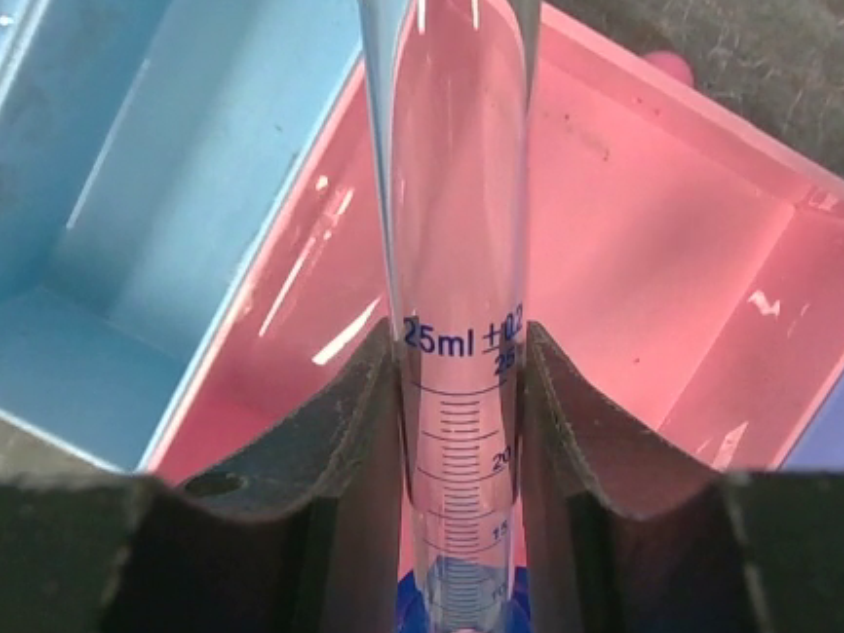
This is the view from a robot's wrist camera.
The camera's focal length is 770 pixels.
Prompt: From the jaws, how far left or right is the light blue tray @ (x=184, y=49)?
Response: left by 9.2 cm

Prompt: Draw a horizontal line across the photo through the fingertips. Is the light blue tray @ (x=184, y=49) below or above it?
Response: above

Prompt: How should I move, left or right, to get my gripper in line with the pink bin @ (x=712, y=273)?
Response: right

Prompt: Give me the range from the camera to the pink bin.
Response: 26.5 cm

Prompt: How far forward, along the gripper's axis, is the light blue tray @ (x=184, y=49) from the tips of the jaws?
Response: 12.7 cm

